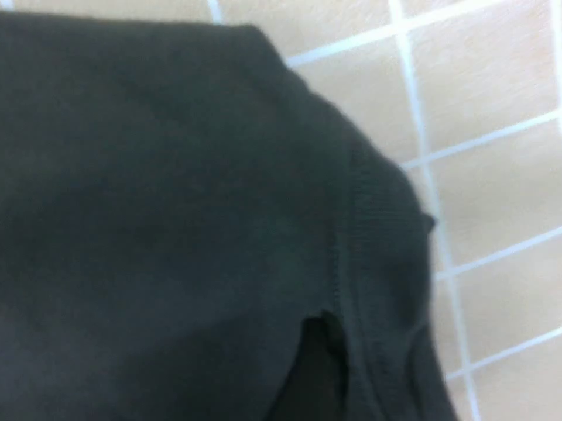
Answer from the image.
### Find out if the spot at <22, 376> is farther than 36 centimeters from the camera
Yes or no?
No

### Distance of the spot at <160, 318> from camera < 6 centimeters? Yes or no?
No

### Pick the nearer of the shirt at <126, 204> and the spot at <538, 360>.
The shirt at <126, 204>

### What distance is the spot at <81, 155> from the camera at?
13.8 centimeters

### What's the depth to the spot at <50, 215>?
14.0 centimeters

